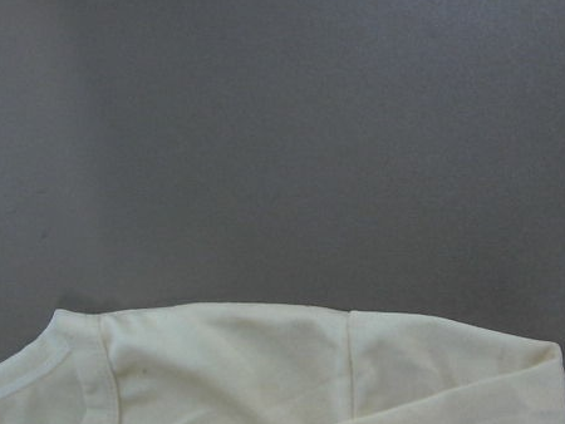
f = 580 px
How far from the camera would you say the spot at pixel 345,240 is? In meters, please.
0.237 meters

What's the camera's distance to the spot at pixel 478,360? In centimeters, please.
21.9 centimeters

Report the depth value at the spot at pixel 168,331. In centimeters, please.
25.4 centimeters

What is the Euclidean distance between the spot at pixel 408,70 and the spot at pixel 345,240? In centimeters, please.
7.3 centimeters

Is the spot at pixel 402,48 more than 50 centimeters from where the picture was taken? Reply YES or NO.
NO

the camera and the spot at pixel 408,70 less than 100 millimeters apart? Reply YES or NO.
NO

